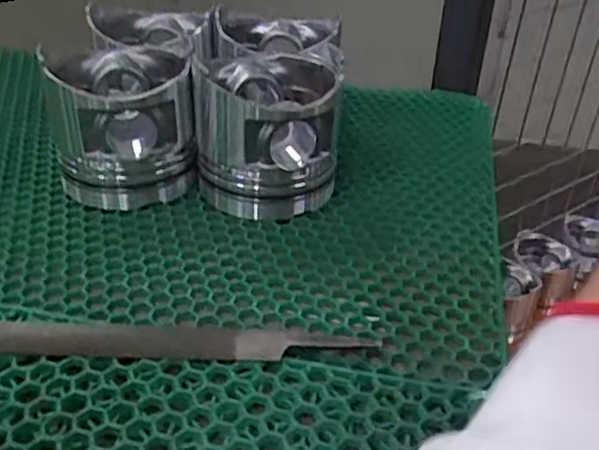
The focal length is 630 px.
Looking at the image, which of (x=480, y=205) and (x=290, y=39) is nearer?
(x=480, y=205)

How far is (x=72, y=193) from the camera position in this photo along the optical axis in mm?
398

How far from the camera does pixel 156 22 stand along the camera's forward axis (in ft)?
1.586

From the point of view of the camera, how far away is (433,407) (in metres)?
0.270

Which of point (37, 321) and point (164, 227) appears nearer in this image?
point (37, 321)

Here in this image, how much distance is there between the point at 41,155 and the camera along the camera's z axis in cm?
44.3

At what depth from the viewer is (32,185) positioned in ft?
1.352

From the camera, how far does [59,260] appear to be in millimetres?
346

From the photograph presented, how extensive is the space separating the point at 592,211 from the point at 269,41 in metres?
0.763

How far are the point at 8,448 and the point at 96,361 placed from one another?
0.051 m

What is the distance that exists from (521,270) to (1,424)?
780mm

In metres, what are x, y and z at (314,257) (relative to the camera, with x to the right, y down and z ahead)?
(0.009, 0.019, 0.362)

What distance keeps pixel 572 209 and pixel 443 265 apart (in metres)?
0.724

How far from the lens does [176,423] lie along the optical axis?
0.259m

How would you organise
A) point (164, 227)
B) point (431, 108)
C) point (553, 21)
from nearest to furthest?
point (164, 227) < point (431, 108) < point (553, 21)

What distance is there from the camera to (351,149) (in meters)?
0.477

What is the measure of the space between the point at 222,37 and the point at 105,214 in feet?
0.475

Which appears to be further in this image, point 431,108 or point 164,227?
point 431,108

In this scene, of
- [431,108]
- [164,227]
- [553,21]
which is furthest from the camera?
[553,21]

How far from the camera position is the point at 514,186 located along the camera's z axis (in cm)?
86.1

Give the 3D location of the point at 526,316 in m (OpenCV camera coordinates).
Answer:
(0.300, 0.122, 0.839)

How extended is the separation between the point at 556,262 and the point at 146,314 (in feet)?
2.628

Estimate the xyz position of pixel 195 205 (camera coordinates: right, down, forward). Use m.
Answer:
(-0.066, -0.012, 0.401)
